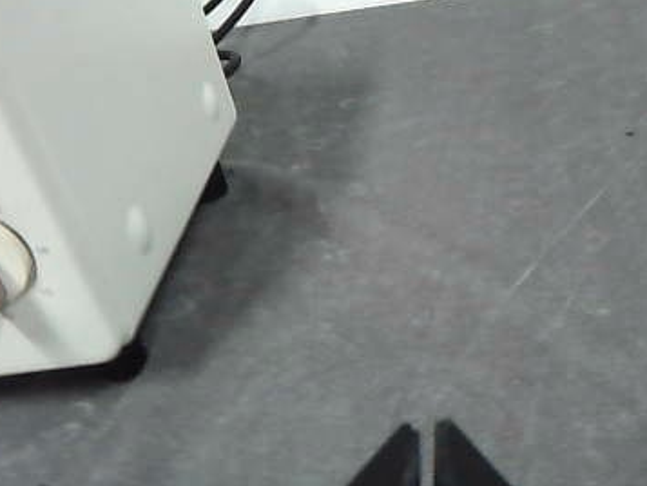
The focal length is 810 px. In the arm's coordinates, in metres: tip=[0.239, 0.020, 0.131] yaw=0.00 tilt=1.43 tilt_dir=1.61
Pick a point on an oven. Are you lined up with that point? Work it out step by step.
Oven: pixel (9, 93)
Spot straight below the gripper: below the image
Gap right in the image ≈ -0.121 m
Gap up in the image ≈ 0.146 m
Image right, in the arm's axes = (cos(yaw), sin(yaw)) = (cos(0.00), sin(0.00)) = (1.000, 0.000)
Image up, in the arm's axes = (-sin(yaw), cos(yaw)) = (0.000, 1.000)
Move = gap right * image right + gap up * image up = -0.121 * (1.000, 0.000) + 0.146 * (0.000, 1.000) = (-0.121, 0.146) m
New position = tip + move = (0.239, 0.020) + (-0.121, 0.146) = (0.118, 0.166) m
Distance to move = sqrt((-0.121)^2 + 0.146^2) = 0.190 m
Lined up (within 0.02 m)? 0.190 >= 0.02, so no
